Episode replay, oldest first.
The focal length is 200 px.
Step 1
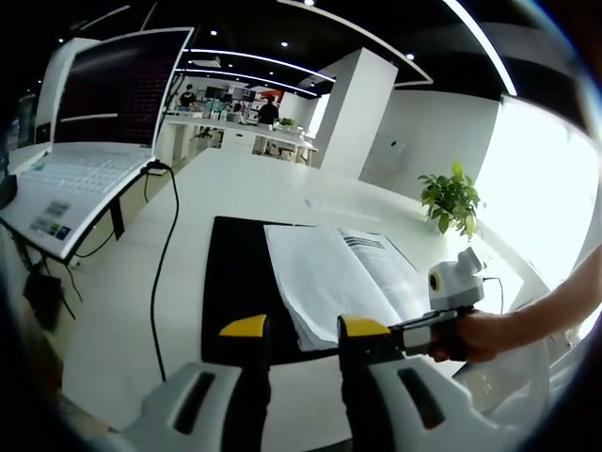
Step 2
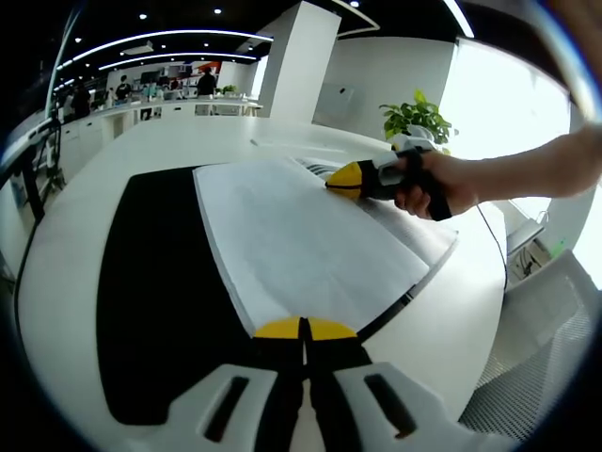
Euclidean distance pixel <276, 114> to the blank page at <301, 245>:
2.86 m
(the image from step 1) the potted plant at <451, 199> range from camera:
0.75 m
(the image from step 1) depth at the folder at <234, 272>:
0.29 m
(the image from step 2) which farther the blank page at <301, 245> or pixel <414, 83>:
Pixel <414, 83>
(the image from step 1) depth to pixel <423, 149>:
2.62 m
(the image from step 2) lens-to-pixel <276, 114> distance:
2.51 m
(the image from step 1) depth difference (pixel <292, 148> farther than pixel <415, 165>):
1.27 m
